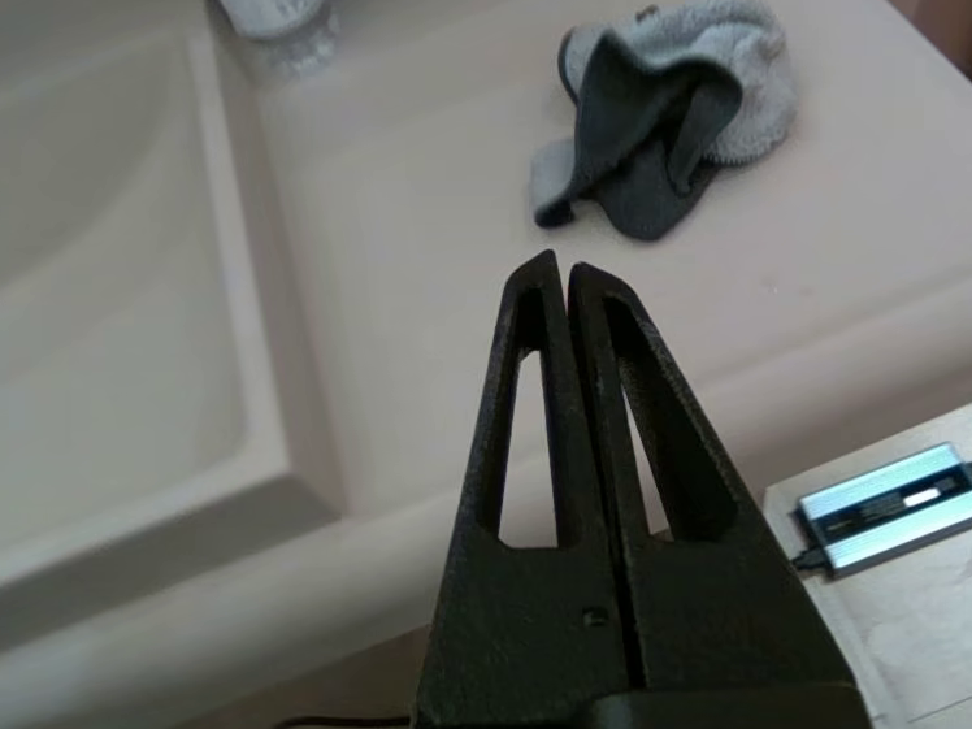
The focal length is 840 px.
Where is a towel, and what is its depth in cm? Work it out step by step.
Pixel: (678, 73)
Edge pixels: (637, 14), (677, 221)
Apparent size = sqrt((677 - 637)^2 + (221 - 14)^2) = 211 px
True size: about 10.3 cm
Distance = focal length * true size / apparent size = 840 * 10.3 / 211 = 41.0 cm
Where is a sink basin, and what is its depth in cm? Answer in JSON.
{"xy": [37, 261], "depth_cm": 58.4}
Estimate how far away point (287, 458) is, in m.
0.341
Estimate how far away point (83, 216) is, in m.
0.576
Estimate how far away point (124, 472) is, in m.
0.462
